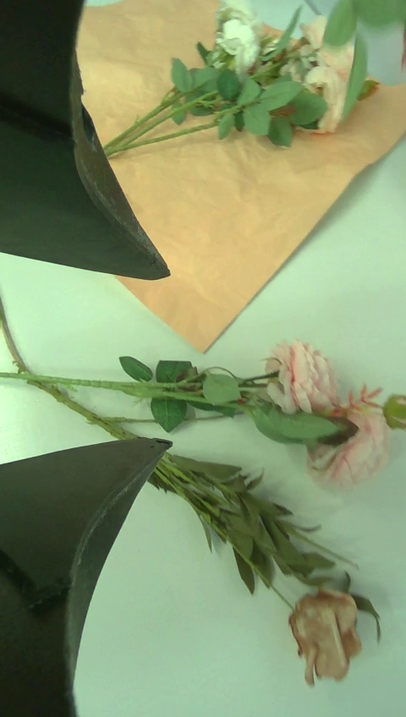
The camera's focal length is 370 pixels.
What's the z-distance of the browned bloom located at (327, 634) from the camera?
around 240 mm
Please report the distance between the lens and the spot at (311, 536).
around 288 mm
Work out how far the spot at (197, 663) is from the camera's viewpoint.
around 250 mm
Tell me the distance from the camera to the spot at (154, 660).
around 249 mm
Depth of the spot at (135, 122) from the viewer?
around 486 mm
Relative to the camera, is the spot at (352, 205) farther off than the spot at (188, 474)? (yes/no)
yes
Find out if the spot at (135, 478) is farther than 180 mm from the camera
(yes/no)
no
